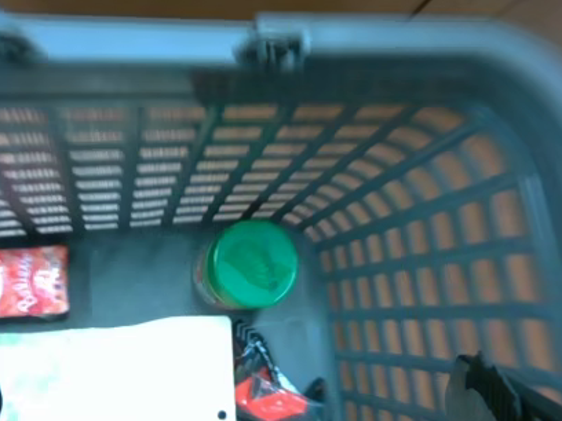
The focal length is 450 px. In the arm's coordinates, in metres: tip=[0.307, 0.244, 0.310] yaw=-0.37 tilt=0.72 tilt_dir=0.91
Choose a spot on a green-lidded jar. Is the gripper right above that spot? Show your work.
Green-lidded jar: pixel (247, 263)
Going straight down, the gripper lands at: (136, 339)
Error right in the image ≈ 0.072 m
Error up in the image ≈ 0.057 m
Image right, in the arm's axes = (cos(yaw), sin(yaw)) = (cos(-0.37), sin(-0.37)) = (0.932, -0.362)
Image up, in the arm's axes = (-sin(yaw), cos(yaw)) = (0.362, 0.932)
Move = error right × image right + error up × image up = 0.072 × (0.932, -0.362) + 0.057 × (0.362, 0.932) = (0.088, 0.027) m
Goal = tip + move = (0.307, 0.244) + (0.088, 0.027) = (0.395, 0.271) m
Length of the move = √(0.088² + 0.027²) = 0.092 m
Lined up (within 0.02 m)? 0.092 ≥ 0.02, so no
